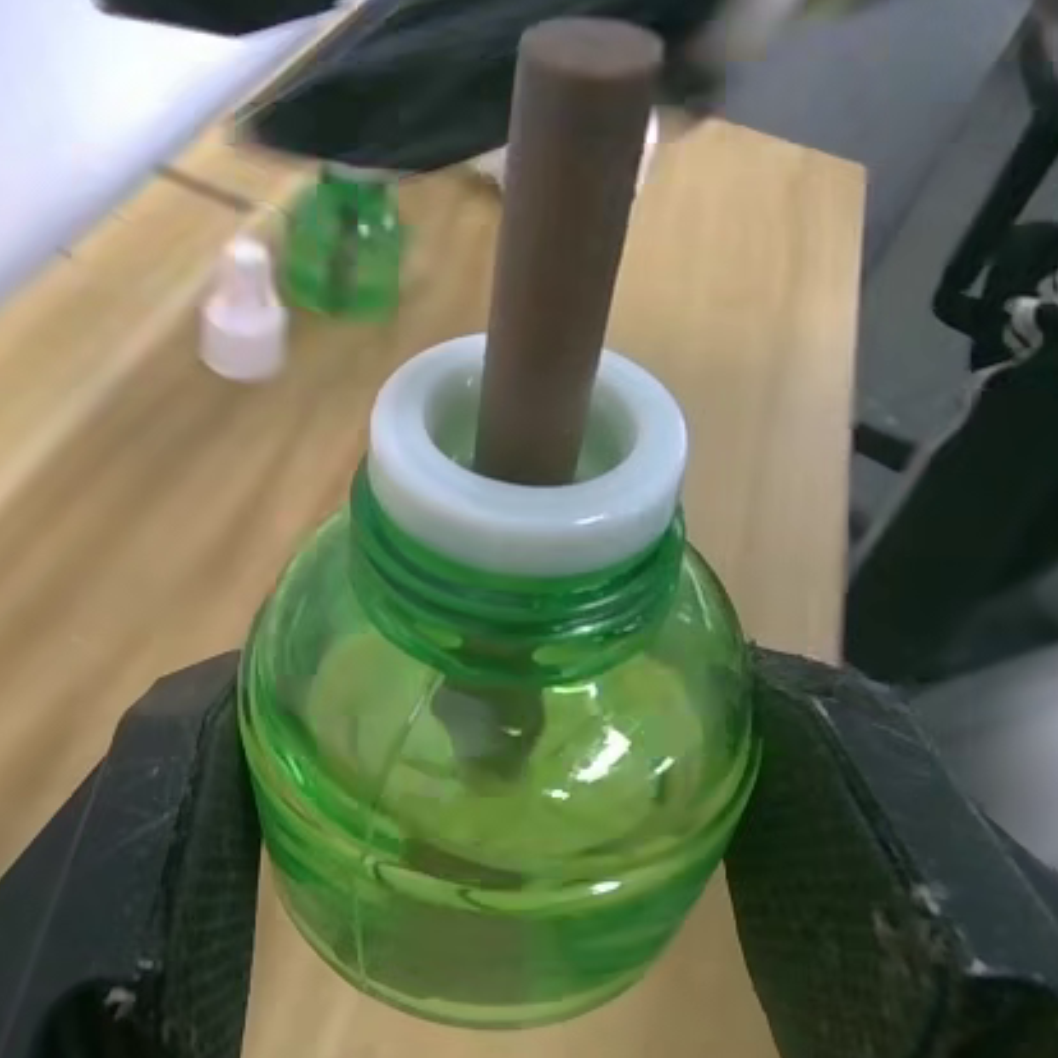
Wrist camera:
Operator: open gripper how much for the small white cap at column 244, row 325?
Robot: approximately 2.5 cm
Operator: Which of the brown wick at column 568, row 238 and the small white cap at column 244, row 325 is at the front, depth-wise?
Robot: the brown wick
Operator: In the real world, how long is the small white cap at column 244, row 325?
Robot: approximately 4.6 cm
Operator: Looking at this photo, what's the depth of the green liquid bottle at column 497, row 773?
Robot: approximately 7.2 cm
